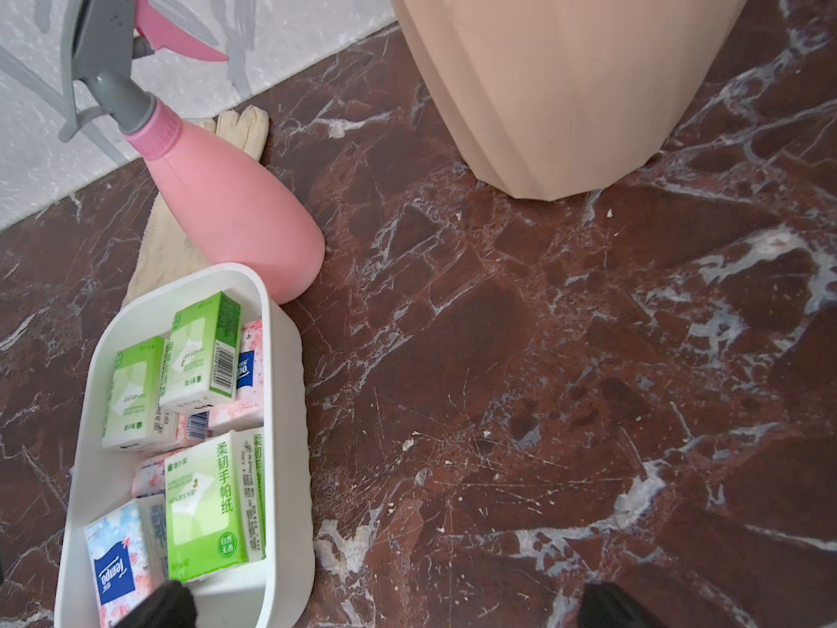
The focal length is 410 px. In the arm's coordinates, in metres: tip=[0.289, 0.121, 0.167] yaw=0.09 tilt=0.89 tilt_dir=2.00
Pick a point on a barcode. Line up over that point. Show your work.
Barcode: at (224, 353)
Spot straight below the gripper: (494, 557)
Gap right in the picture: about -0.170 m
Gap up in the picture: about 0.122 m
Picture right, in the arm's axes = (cos(yaw), sin(yaw)) = (cos(0.09), sin(0.09)) = (0.996, 0.090)
Picture up, in the arm's axes = (-sin(yaw), cos(yaw)) = (-0.090, 0.996)
Move = gap right * picture right + gap up * picture up = -0.170 * (0.996, 0.090) + 0.122 * (-0.090, 0.996) = (-0.180, 0.106) m
Target = tip + move = (0.289, 0.121) + (-0.180, 0.106) = (0.109, 0.227) m
Distance to move = sqrt((-0.180)^2 + 0.106^2) = 0.209 m
Lined up before the move (within 0.02 m)? 0.209 >= 0.02, so no
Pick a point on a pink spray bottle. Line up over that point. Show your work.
Pink spray bottle: at (244, 220)
Spot straight below the gripper: (494, 557)
Gap right in the picture: about -0.141 m
Gap up in the picture: about 0.199 m
Picture right, in the arm's axes = (cos(yaw), sin(yaw)) = (cos(0.09), sin(0.09)) = (0.996, 0.090)
Picture up, in the arm's axes = (-sin(yaw), cos(yaw)) = (-0.090, 0.996)
Move = gap right * picture right + gap up * picture up = -0.141 * (0.996, 0.090) + 0.199 * (-0.090, 0.996) = (-0.158, 0.186) m
Target = tip + move = (0.289, 0.121) + (-0.158, 0.186) = (0.131, 0.307) m
Distance to move = sqrt((-0.158)^2 + 0.186^2) = 0.244 m
Lined up before the move (within 0.02 m)? 0.244 >= 0.02, so no
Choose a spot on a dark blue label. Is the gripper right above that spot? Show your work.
Dark blue label: at (111, 567)
Spot straight below the gripper: (494, 557)
Gap right in the picture: about -0.231 m
Gap up in the picture: about -0.009 m
Picture right, in the arm's axes = (cos(yaw), sin(yaw)) = (cos(0.09), sin(0.09)) = (0.996, 0.090)
Picture up, in the arm's axes = (-sin(yaw), cos(yaw)) = (-0.090, 0.996)
Move = gap right * picture right + gap up * picture up = -0.231 * (0.996, 0.090) + (-0.009) * (-0.090, 0.996) = (-0.229, -0.030) m
Target = tip + move = (0.289, 0.121) + (-0.229, -0.030) = (0.060, 0.091) m
Distance to move = sqrt((-0.229)^2 + (-0.030)^2) = 0.231 m
Lined up (within 0.02 m)? 0.231 >= 0.02, so no
